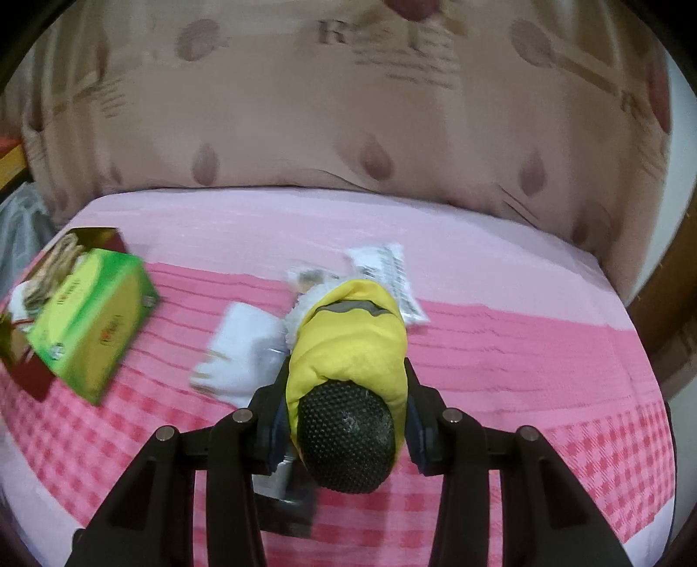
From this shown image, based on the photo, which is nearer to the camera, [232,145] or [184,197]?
[232,145]

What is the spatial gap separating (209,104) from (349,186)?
0.895 ft

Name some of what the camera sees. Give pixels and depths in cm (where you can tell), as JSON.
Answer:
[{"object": "pink checked bedcover", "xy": [522, 349], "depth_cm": 21.3}, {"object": "clear packet", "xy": [392, 274]}, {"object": "black dotted sole", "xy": [347, 438], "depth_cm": 8.1}]

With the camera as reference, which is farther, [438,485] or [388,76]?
[388,76]

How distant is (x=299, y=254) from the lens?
28.7 cm

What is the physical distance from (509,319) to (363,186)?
28.6cm

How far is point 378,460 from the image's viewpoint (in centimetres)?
8.2

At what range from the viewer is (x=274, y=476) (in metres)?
0.117

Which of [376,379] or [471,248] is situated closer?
[376,379]

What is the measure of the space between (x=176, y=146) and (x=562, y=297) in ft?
2.110

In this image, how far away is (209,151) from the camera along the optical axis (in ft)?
1.168

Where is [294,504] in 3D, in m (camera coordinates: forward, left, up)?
(0.112, 0.029, -0.115)

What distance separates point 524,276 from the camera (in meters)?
0.291

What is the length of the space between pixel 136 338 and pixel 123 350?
1.8 centimetres

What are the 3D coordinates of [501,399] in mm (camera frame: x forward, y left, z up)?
(177, -122, -83)

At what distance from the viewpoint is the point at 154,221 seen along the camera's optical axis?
334mm

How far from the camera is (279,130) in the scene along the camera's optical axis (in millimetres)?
337

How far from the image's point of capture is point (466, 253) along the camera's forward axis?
310 millimetres
